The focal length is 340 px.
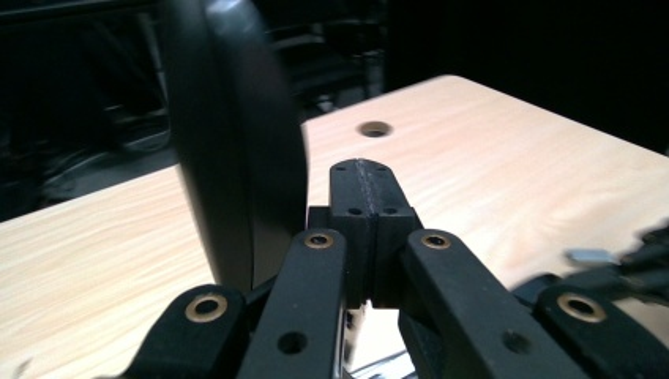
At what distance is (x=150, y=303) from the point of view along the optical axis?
0.303 meters

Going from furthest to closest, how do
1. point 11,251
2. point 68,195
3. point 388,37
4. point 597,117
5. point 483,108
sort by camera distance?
1. point 68,195
2. point 388,37
3. point 597,117
4. point 483,108
5. point 11,251

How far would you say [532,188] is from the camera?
39.4cm

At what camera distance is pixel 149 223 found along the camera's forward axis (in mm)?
382

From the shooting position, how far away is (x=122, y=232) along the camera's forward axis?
372mm

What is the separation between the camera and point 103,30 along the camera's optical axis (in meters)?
1.528

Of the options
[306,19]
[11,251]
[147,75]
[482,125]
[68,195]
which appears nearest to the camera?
[11,251]

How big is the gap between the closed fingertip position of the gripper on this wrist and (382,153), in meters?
0.360

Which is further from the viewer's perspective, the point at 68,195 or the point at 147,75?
the point at 147,75

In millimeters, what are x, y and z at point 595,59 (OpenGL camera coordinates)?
(676, 338, -879)

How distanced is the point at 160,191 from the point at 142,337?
7.75 inches

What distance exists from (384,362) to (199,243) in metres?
0.216

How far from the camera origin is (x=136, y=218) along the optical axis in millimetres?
389

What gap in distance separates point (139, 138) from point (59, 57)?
0.623 meters

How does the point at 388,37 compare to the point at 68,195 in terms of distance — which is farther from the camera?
the point at 68,195

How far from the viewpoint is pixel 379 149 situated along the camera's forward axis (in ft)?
1.551

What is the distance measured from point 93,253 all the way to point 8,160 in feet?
4.602

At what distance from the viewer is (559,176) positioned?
0.409 metres

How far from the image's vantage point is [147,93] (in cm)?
176.8

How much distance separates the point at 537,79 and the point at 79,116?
1594mm

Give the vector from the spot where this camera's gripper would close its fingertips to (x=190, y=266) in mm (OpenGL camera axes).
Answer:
(-151, -73, -222)

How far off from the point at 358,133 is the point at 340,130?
0.030 m

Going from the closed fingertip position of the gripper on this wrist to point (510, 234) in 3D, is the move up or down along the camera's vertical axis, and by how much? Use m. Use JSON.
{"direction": "down", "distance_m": 0.043}

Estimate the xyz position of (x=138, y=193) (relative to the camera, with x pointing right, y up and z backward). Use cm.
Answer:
(-24.4, -0.5, -42.4)

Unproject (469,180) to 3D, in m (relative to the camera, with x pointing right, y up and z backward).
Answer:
(0.162, 0.011, -0.411)

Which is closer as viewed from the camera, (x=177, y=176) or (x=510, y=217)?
(x=510, y=217)

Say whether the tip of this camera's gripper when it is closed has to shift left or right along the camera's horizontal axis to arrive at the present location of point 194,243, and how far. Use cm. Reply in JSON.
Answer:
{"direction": "left", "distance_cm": 15.5}
